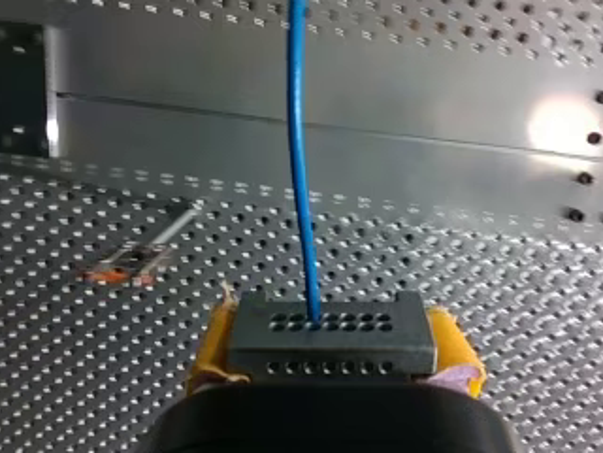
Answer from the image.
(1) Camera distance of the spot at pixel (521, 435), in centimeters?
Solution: About 49.8 cm from the camera.
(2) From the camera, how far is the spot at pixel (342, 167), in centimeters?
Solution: I'd estimate 44.9 cm.
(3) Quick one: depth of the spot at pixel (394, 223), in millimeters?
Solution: Around 458 mm.
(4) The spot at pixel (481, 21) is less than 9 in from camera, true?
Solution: No
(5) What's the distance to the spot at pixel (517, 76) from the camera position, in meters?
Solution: About 0.421 m from the camera.
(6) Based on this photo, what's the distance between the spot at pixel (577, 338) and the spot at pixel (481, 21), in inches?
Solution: Close to 10.7 in.
